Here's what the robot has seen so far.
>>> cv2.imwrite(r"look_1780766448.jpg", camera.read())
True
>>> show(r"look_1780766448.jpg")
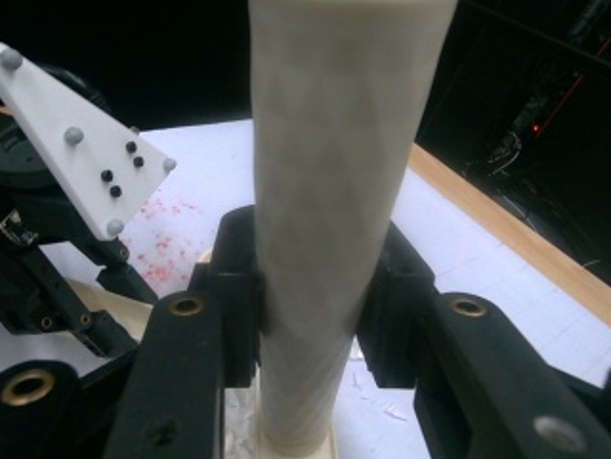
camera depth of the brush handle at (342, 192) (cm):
6.3
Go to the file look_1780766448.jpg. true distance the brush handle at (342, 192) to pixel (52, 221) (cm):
15.1
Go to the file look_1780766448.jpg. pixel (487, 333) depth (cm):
6.7
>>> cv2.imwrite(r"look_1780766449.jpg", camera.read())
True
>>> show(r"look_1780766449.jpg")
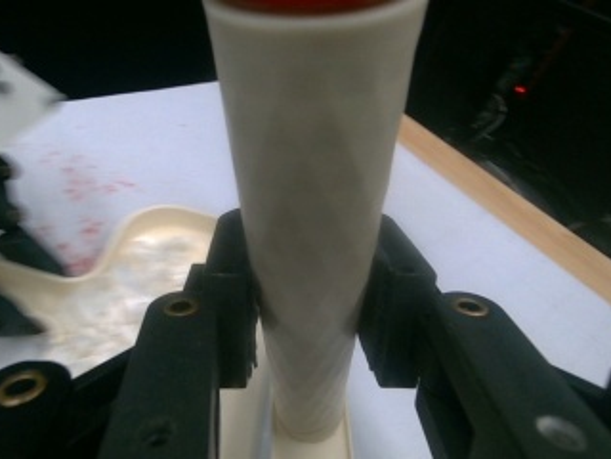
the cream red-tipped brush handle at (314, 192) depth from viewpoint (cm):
6.2
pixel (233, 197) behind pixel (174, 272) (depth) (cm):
7.2
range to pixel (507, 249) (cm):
36.1
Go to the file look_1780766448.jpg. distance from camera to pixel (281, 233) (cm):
7.0
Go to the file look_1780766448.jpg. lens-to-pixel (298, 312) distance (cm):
8.0
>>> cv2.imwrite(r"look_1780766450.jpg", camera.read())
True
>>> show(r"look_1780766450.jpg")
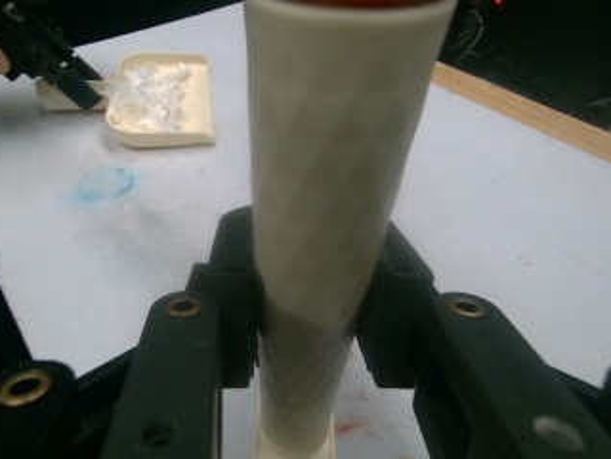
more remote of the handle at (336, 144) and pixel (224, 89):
pixel (224, 89)
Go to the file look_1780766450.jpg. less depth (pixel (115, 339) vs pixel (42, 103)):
pixel (115, 339)
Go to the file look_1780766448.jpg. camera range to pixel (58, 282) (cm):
18.7
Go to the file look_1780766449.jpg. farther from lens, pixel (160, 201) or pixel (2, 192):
pixel (160, 201)
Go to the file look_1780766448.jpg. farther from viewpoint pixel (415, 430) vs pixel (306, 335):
pixel (415, 430)
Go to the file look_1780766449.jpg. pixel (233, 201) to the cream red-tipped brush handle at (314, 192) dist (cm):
26.1
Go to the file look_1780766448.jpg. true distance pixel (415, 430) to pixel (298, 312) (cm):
22.1
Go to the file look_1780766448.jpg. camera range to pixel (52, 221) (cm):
16.4
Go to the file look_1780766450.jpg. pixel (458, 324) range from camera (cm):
6.9
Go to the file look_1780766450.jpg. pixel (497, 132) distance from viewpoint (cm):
45.0
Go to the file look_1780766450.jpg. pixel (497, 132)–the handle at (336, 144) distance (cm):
44.8
